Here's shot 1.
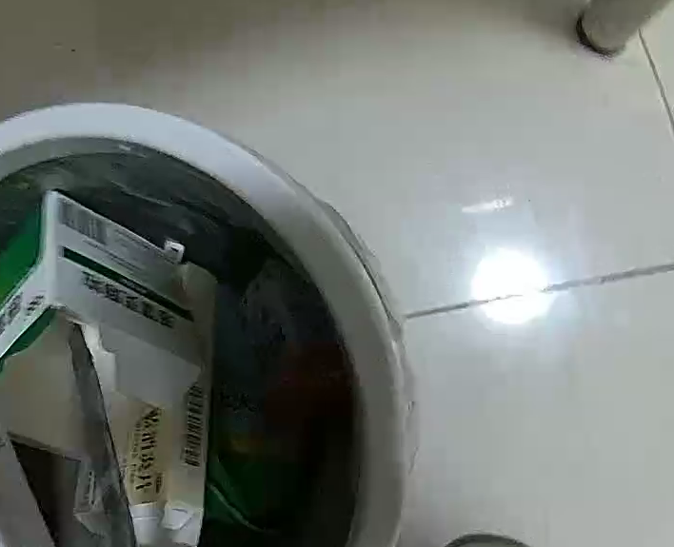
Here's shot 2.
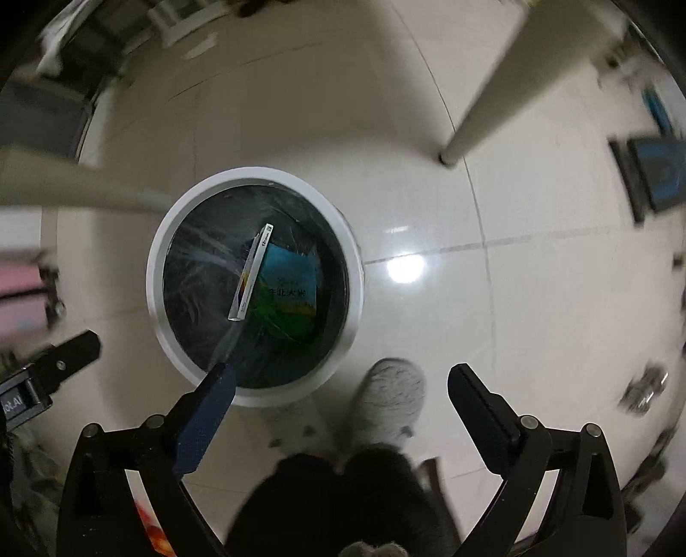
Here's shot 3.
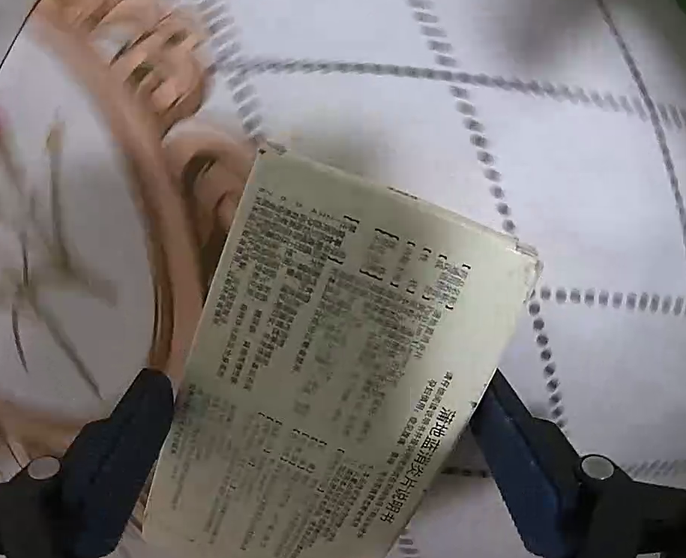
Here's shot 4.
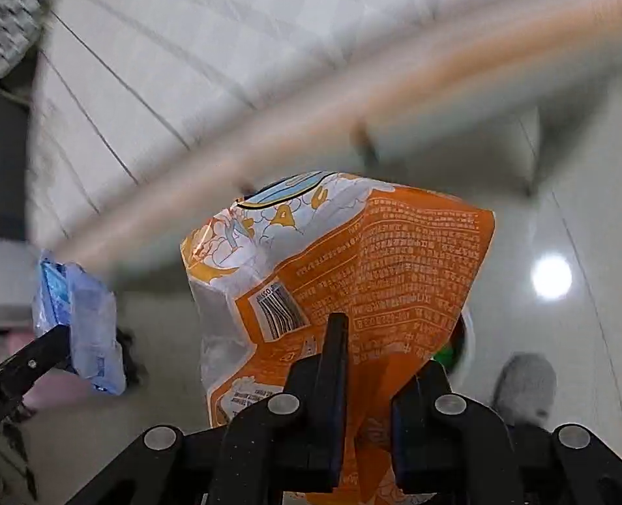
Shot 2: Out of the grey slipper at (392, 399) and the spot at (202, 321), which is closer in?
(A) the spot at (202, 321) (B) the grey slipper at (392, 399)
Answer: (A) the spot at (202, 321)
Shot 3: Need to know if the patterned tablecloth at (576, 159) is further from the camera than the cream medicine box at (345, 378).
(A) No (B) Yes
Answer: (B) Yes
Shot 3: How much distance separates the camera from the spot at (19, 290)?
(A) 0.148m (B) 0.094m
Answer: (A) 0.148m
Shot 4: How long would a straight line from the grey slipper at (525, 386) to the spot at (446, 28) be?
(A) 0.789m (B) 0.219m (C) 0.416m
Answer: (A) 0.789m
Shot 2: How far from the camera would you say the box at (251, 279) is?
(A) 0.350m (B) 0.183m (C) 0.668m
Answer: (A) 0.350m
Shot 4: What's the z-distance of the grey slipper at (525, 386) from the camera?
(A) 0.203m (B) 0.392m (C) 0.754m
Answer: (C) 0.754m
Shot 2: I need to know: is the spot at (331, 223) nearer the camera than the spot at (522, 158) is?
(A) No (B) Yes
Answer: (B) Yes
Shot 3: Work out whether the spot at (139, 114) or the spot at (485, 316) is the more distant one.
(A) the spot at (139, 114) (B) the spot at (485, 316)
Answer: (A) the spot at (139, 114)
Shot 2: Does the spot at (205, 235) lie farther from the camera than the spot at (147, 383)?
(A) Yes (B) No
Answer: (B) No
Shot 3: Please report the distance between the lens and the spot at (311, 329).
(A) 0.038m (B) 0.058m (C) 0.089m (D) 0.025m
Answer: (C) 0.089m
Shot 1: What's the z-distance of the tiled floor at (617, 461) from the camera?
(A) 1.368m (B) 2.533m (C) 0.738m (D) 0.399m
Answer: (D) 0.399m
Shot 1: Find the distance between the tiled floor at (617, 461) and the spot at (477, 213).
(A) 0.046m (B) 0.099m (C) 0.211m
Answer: (C) 0.211m
